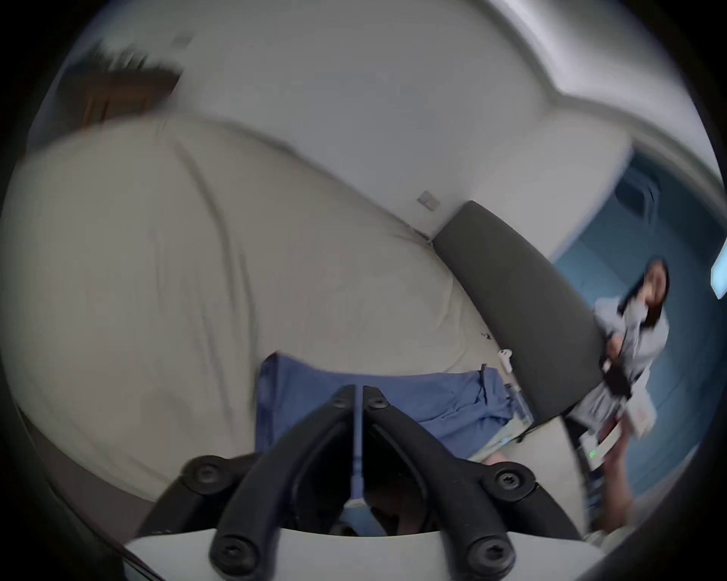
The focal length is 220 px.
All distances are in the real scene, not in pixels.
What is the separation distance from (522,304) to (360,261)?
35.35 inches

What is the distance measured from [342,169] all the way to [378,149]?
26.8 cm

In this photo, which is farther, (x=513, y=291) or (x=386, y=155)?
(x=386, y=155)

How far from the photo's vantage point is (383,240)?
85.7cm

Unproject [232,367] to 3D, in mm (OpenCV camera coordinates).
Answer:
(-138, 81, 191)

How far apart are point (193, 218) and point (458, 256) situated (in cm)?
145.1

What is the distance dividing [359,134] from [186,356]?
4.604 ft

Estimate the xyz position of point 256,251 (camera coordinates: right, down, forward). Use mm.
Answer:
(-183, -68, 337)

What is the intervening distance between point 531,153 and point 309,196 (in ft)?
5.496

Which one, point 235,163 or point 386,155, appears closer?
point 235,163

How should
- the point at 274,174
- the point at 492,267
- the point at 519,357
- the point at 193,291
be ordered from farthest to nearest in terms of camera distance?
1. the point at 492,267
2. the point at 519,357
3. the point at 274,174
4. the point at 193,291

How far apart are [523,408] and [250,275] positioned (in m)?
1.037

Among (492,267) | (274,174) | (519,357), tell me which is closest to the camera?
(274,174)

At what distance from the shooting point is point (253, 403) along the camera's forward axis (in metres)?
0.180

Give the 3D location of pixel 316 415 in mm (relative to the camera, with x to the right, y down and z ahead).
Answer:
(-19, 50, 76)

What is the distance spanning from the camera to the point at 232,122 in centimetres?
87.0

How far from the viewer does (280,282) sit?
326 millimetres

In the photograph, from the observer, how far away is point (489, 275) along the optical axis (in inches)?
44.54

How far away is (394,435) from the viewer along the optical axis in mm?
65

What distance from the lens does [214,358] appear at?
0.604 ft

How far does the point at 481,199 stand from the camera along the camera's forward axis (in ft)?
4.669

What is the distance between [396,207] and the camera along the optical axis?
1.489 meters

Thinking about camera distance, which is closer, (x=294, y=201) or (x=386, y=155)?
(x=294, y=201)
